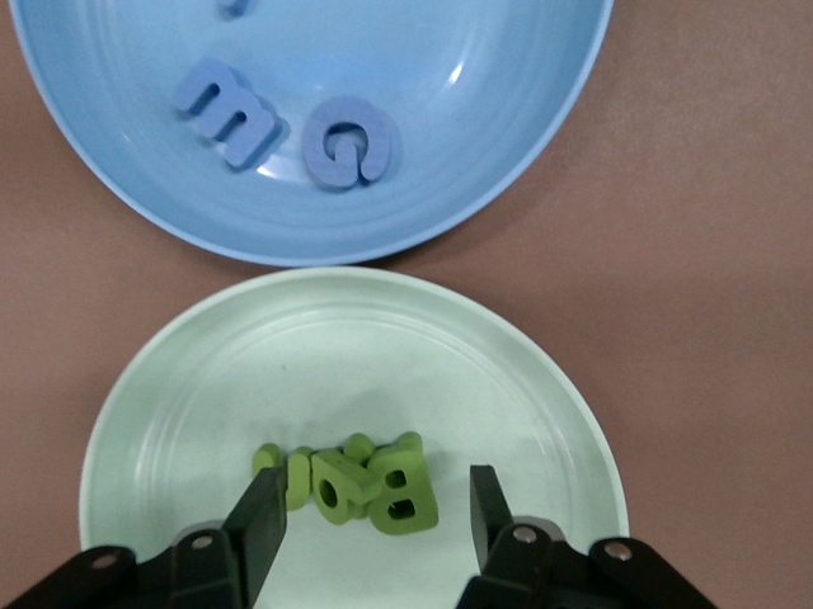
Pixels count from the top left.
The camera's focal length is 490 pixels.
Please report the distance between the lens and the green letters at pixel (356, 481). About 0.175 m from the camera.
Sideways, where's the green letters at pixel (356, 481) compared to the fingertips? 0.008 m to the left, approximately.
